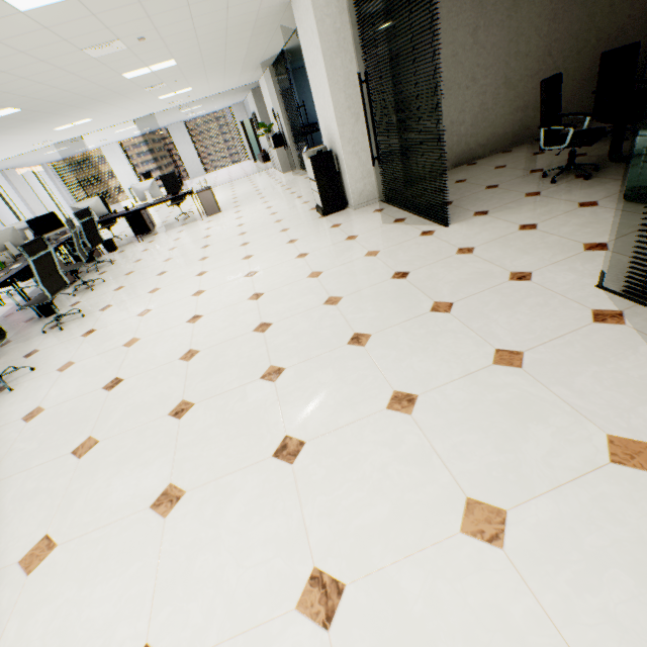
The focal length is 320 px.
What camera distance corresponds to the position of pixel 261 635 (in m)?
1.27

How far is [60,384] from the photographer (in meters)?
3.33

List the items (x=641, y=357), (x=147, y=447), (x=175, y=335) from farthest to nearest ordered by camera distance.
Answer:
1. (x=175, y=335)
2. (x=147, y=447)
3. (x=641, y=357)

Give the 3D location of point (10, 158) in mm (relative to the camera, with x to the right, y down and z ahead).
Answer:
(-11417, -6031, 11805)

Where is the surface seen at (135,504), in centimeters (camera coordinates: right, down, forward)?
(-111, 107, 191)

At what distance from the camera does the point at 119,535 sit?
5.84 ft

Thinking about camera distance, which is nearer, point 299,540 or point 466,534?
point 466,534

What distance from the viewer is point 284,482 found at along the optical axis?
5.84 ft

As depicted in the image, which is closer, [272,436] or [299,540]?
[299,540]

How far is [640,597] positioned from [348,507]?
107 cm

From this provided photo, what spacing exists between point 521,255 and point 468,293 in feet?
2.57

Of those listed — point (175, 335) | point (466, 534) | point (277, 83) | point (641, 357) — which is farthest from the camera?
point (277, 83)

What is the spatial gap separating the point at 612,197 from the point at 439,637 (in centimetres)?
438

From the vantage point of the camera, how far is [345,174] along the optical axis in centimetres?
543

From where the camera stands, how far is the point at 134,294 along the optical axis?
504 centimetres

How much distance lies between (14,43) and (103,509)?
487 cm

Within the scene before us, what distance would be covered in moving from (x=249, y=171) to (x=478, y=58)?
39.7ft

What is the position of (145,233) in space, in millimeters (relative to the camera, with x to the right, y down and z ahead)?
(-4908, -2489, 8898)

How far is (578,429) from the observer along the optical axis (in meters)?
1.60

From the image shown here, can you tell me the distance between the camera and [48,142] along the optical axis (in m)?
10.8

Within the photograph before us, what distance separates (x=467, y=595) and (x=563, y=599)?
1.04 feet

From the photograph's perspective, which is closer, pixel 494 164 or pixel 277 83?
pixel 494 164

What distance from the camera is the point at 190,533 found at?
5.53ft
